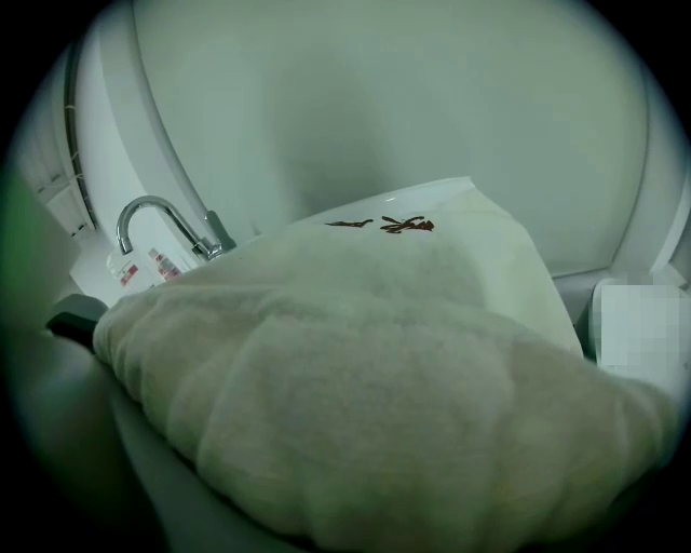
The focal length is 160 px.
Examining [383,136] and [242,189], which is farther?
[242,189]

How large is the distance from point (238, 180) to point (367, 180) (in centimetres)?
37.5

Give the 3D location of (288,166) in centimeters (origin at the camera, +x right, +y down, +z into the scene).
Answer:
(-14.2, -26.4, 34.0)

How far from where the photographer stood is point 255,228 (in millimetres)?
497

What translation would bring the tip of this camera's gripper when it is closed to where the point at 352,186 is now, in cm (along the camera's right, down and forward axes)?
(1.9, -25.8, 24.0)

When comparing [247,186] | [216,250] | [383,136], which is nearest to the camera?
[383,136]

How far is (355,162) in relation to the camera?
30.8 cm

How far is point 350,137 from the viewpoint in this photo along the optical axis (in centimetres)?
27.4

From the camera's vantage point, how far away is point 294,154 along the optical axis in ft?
1.043

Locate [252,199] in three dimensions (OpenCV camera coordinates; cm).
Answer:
(-28.5, -23.0, 42.2)

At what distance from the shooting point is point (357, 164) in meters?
0.310

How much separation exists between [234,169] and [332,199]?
0.306 meters

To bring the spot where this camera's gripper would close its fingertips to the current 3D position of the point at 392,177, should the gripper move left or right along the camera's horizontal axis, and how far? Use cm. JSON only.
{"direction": "right", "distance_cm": 10.3}

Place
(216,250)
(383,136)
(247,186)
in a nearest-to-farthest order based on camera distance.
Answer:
(383,136)
(216,250)
(247,186)

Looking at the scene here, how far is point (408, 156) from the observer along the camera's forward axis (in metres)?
0.274

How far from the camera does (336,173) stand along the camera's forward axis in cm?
33.3

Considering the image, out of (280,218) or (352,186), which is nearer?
(352,186)

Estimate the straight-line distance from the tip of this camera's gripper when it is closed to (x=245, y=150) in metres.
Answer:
0.506

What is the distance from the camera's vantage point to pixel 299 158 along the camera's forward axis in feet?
1.057

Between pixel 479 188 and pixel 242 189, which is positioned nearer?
pixel 479 188

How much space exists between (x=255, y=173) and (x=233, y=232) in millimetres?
274

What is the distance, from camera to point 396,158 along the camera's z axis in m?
0.283

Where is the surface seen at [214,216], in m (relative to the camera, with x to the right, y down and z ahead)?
(-0.273, -0.122, 0.270)

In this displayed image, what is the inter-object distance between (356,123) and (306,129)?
110 millimetres

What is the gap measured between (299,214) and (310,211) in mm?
36

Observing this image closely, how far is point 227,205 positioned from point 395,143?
21.21 inches
